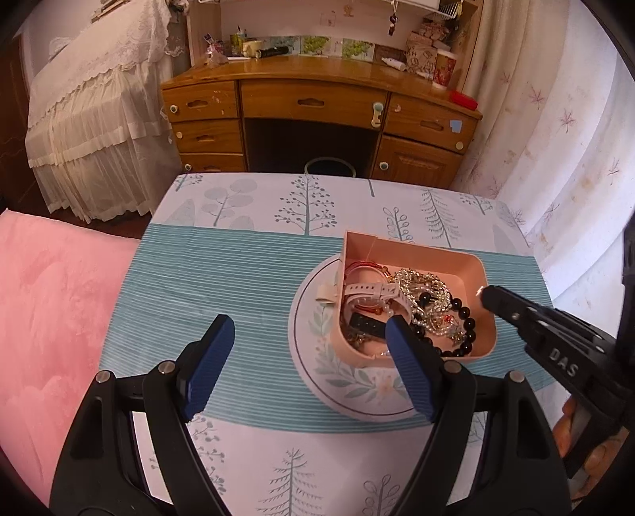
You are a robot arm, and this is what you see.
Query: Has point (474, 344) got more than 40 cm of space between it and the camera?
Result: No
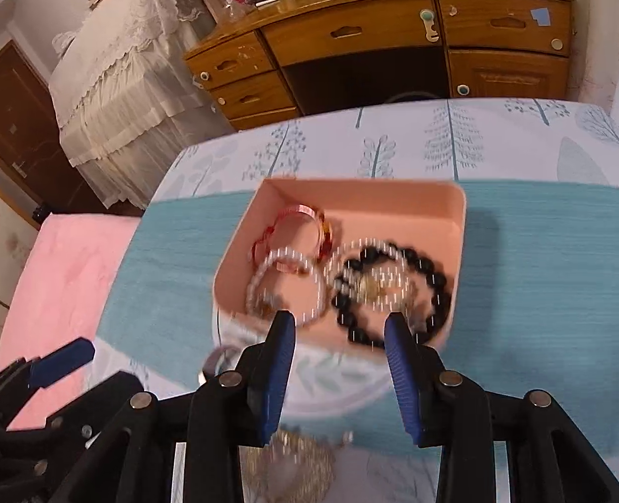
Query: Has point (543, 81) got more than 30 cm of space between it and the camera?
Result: Yes
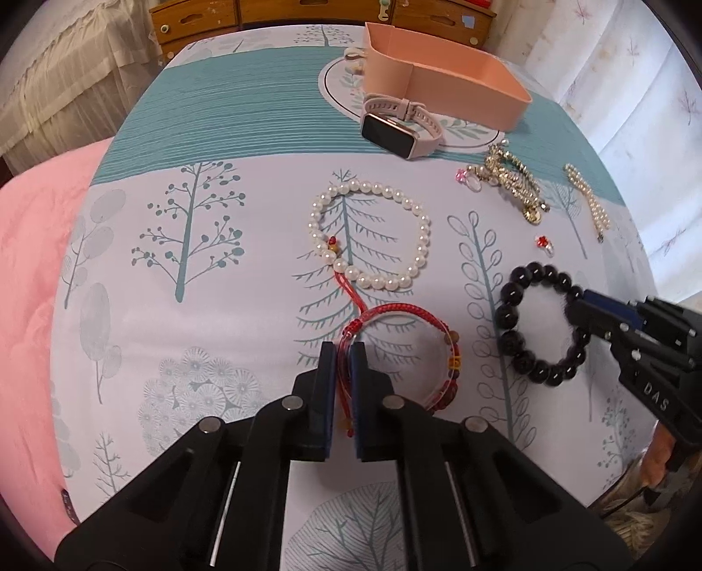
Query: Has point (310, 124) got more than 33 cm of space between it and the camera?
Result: No
